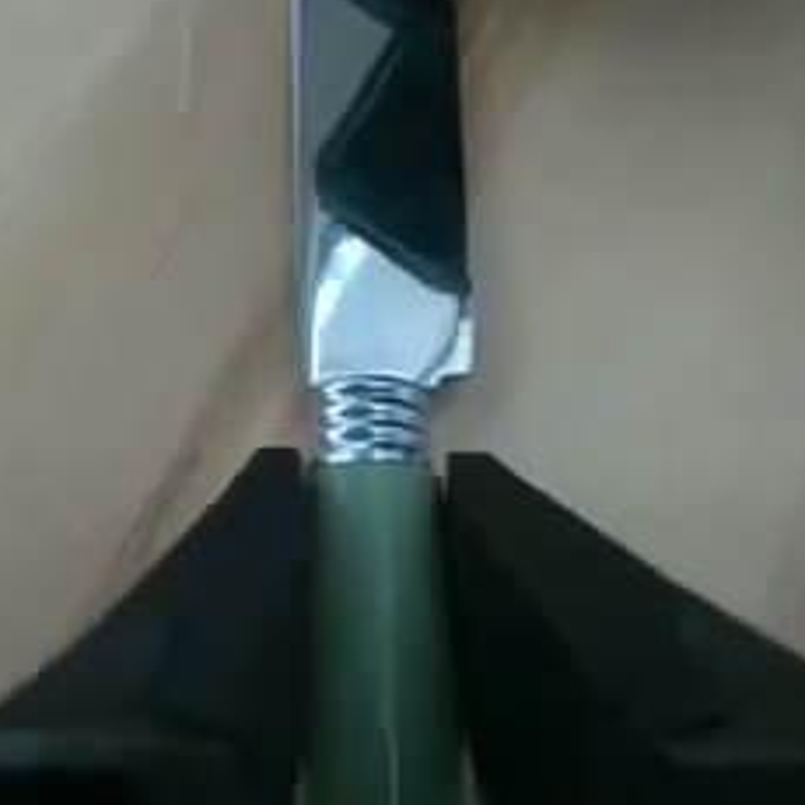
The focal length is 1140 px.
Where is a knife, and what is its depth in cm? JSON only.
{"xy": [383, 288], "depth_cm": 9.5}
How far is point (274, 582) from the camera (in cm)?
7.8
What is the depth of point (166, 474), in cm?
9.7
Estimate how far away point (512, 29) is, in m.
0.108
